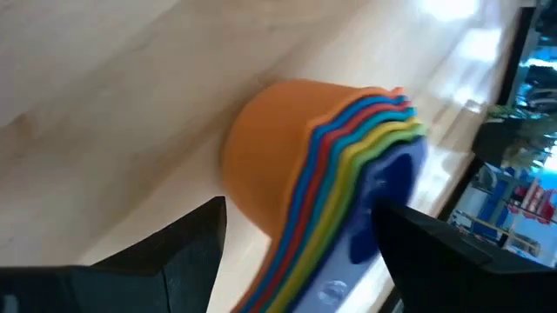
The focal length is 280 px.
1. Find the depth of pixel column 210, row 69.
It's roughly 4.7 inches from the lens.
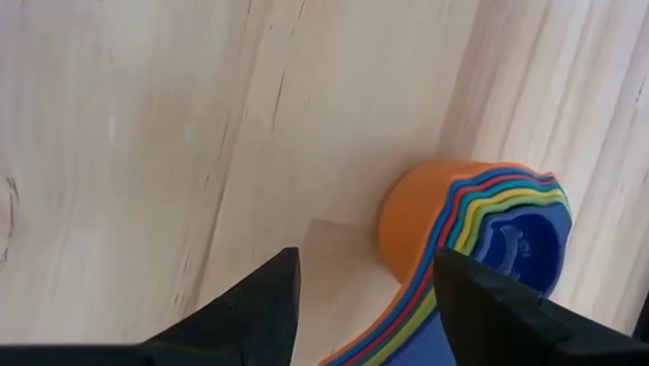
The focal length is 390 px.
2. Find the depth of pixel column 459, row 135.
It's roughly 9.2 inches from the lens.
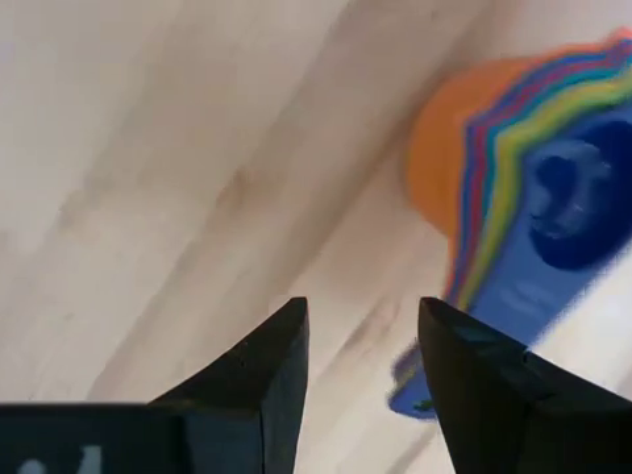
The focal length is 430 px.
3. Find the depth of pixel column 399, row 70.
It's roughly 6.9 inches from the lens.
